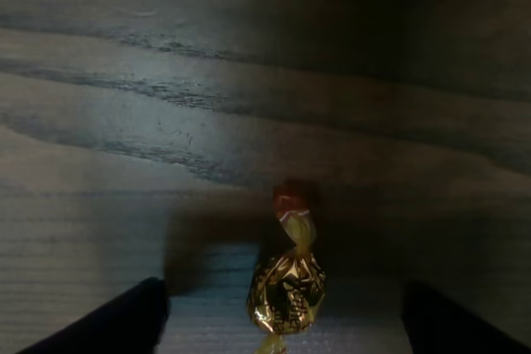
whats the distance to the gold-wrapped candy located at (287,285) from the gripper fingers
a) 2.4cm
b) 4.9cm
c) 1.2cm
c)

